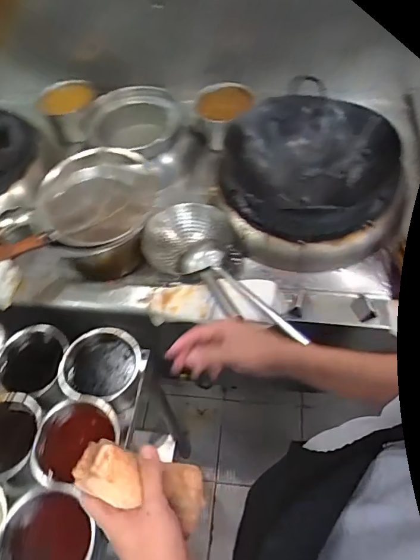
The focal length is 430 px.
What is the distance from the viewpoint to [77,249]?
1022 millimetres

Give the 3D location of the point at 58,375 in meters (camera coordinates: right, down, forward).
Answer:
(-0.302, 0.191, 0.853)

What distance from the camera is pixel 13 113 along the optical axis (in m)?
1.43

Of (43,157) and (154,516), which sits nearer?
(154,516)

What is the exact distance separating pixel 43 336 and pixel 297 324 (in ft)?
1.83

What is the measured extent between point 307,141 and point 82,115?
0.73 m

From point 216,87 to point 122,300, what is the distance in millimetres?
735

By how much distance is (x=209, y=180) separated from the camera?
4.920 feet

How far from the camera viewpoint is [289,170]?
3.782 ft

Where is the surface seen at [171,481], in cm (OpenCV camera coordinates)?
(-4.1, 21.4, 45.2)

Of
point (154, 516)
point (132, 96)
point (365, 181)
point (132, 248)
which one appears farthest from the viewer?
point (132, 96)

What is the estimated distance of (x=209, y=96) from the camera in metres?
1.29

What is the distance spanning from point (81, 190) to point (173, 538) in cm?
94.9

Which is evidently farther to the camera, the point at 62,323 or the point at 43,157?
the point at 43,157

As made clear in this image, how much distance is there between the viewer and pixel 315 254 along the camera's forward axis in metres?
1.06

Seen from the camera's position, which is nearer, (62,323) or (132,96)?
(62,323)

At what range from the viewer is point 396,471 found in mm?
250

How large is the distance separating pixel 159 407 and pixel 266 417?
410 mm

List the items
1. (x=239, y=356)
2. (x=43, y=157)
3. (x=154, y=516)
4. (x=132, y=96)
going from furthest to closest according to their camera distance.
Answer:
(x=43, y=157) → (x=132, y=96) → (x=239, y=356) → (x=154, y=516)

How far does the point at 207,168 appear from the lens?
1.47 m

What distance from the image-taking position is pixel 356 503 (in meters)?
0.27

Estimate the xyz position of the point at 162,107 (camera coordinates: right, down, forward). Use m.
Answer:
(-0.160, -0.576, 1.424)

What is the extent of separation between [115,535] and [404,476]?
29.3 centimetres
